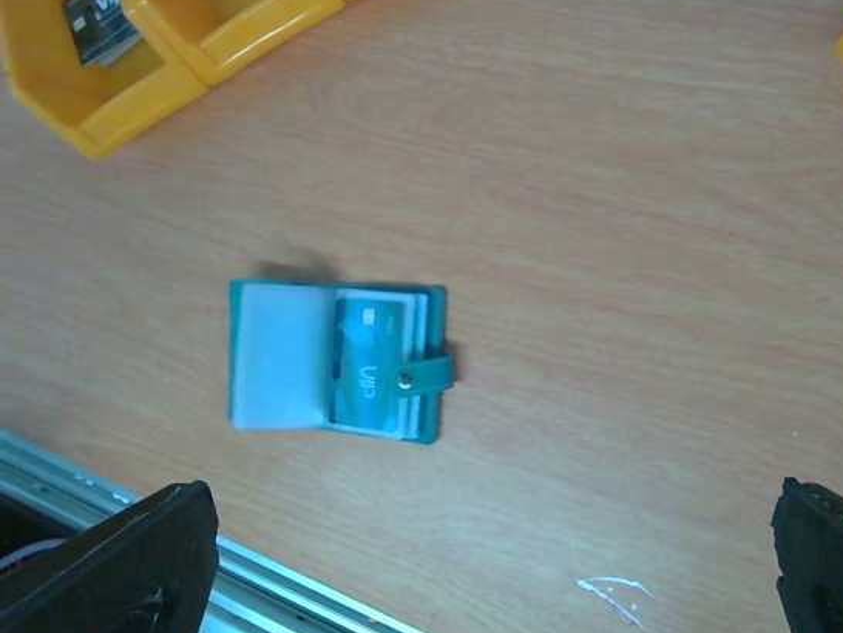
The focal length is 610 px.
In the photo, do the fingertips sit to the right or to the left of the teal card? right
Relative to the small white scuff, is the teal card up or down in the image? up
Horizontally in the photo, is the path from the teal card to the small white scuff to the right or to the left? right
